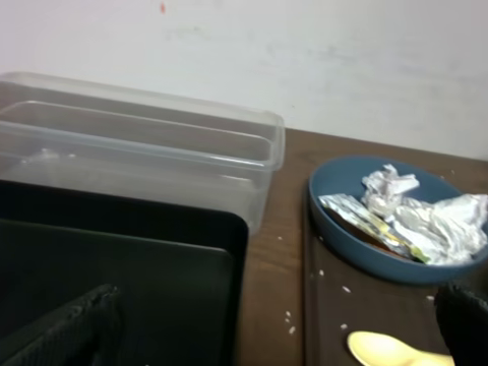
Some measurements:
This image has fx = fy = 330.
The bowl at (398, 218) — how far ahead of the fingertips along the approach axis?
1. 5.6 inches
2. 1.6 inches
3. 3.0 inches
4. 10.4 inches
4.
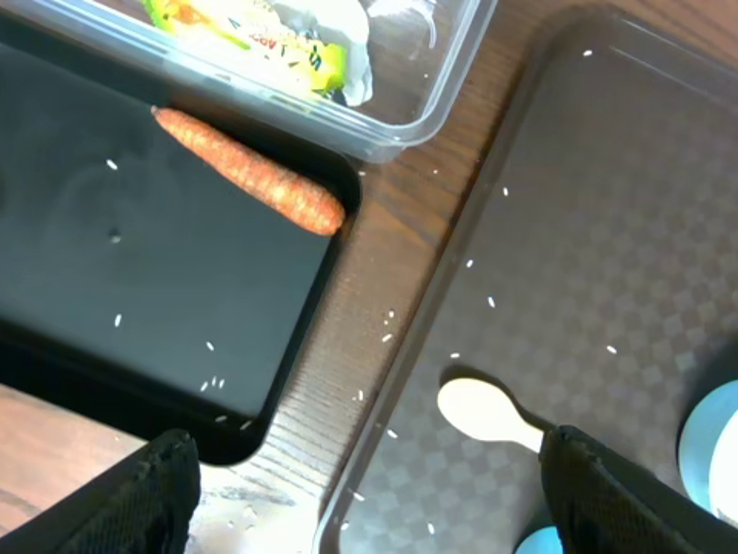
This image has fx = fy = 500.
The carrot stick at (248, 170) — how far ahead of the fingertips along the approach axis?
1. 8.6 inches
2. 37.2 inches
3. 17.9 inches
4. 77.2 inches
1.
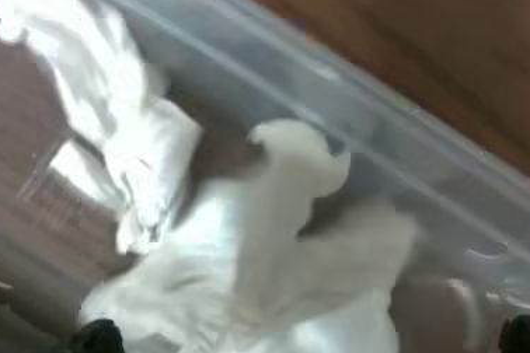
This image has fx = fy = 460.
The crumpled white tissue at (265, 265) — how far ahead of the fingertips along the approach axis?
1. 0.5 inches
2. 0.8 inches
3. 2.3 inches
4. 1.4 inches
3.
